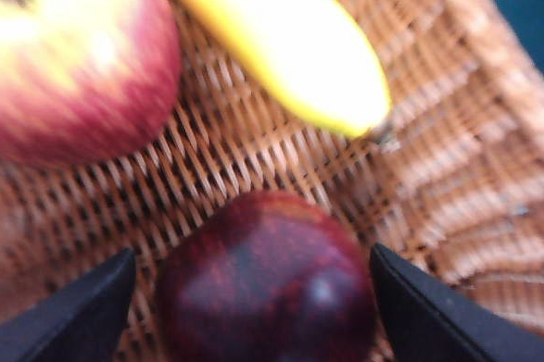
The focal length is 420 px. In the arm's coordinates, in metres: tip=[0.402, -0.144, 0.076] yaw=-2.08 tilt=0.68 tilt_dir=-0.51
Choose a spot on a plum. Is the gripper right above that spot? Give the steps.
Plum: pixel (265, 290)
Spot straight below the gripper: (257, 258)
Offset right in the picture ≈ 0.002 m
Offset up in the picture ≈ -0.009 m
Picture right, in the arm's axes = (cos(yaw), sin(yaw)) = (cos(-2.08), sin(-2.08)) = (-0.487, -0.873)
Picture up, in the arm's axes = (-sin(yaw), cos(yaw)) = (0.873, -0.487)
Move = offset right × picture right + offset up × picture up = 0.002 × (-0.487, -0.873) + (-0.009) × (0.873, -0.487) = (-0.009, 0.003) m
Target = tip + move = (0.402, -0.144) + (-0.009, 0.003) = (0.393, -0.141) m
Distance to move = √((-0.009)² + 0.003²) = 0.009 m
Lined up (within 0.02 m)? 0.009 < 0.02, so yes
